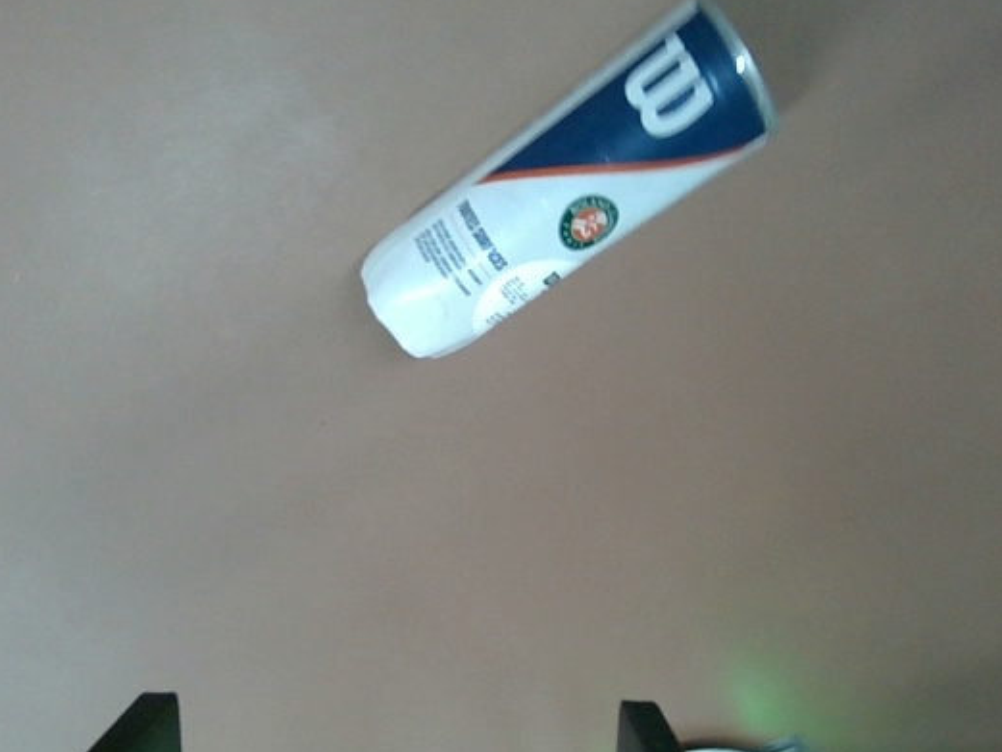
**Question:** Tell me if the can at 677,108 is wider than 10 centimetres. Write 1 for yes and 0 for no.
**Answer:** 0

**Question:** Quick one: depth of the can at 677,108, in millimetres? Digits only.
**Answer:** 328

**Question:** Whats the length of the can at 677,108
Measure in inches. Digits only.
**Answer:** 8.1

